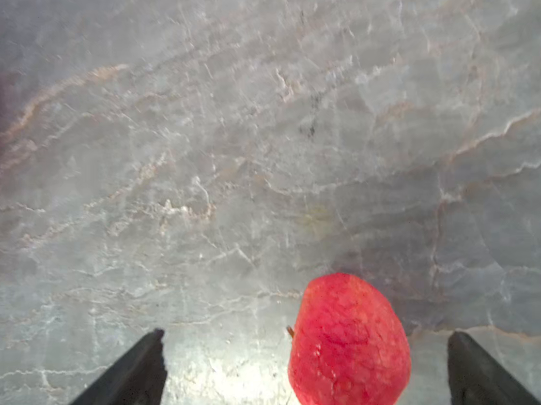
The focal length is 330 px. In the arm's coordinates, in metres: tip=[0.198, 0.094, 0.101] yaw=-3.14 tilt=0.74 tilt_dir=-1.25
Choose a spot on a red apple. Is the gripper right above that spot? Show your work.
Red apple: pixel (349, 354)
Where the gripper would land: (329, 319)
Gap right in the picture: about 0.008 m
Gap up in the picture: about -0.012 m
Picture right, in the arm's axes = (cos(yaw), sin(yaw)) = (cos(-3.14), sin(-3.14)) = (-1.000, -0.002)
Picture up, in the arm's axes = (-sin(yaw), cos(yaw)) = (0.002, -1.000)
Move = gap right * picture right + gap up * picture up = 0.008 * (-1.000, -0.002) + (-0.012) * (0.002, -1.000) = (-0.008, 0.012) m
Goal = tip + move = (0.198, 0.094) + (-0.008, 0.012) = (0.190, 0.106) m
Length of the move = sqrt((-0.008)^2 + 0.012^2) = 0.014 m
Lined up (within 0.02 m)? 0.014 < 0.02, so yes
